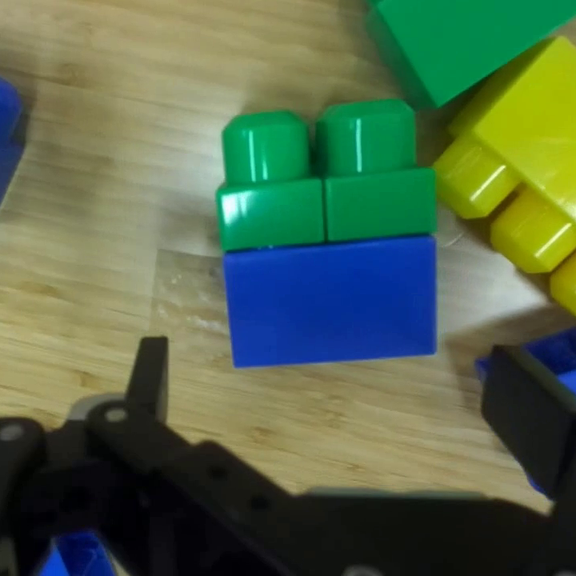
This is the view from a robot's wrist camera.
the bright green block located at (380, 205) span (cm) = 3
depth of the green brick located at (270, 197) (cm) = 18
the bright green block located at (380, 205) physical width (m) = 0.02
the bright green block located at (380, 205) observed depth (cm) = 18
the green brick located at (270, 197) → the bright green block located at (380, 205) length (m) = 0.03
